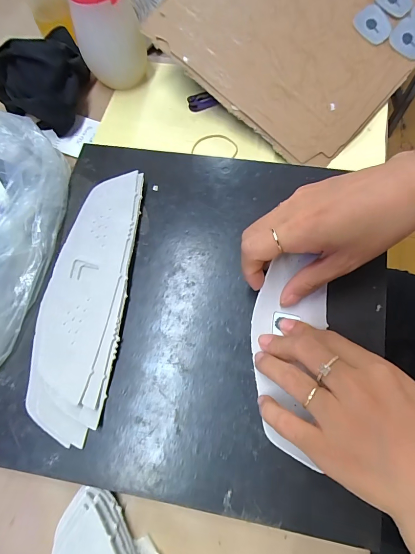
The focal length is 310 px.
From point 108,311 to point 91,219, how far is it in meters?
0.089

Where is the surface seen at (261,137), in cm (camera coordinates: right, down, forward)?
(5.7, -14.6, 33.0)

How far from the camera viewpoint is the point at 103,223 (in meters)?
0.281

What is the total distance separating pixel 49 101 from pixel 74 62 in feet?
0.205

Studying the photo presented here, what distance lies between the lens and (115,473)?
21.9cm

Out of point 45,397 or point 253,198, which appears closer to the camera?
point 45,397

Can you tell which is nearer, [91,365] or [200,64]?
[91,365]

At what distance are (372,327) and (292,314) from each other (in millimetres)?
64

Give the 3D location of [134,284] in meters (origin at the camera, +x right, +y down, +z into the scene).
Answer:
(-0.064, 0.007, 0.271)

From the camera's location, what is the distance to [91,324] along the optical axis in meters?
0.250

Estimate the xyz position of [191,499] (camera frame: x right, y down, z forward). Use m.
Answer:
(-0.011, 0.157, 0.209)

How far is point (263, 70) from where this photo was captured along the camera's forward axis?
1.068 feet

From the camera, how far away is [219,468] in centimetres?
21.5

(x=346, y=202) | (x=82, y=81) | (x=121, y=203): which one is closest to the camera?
(x=346, y=202)

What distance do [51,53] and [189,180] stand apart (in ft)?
0.657

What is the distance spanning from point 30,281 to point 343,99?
1.152 feet

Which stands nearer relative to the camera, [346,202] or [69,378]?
[346,202]

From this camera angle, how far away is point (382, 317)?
0.798 ft

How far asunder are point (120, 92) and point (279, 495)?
0.445 metres

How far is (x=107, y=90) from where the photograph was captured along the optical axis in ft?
1.270

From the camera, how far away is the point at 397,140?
117.5 centimetres

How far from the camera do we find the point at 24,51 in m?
0.326

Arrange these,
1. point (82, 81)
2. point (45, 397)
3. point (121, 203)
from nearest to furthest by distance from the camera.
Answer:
point (45, 397) → point (121, 203) → point (82, 81)
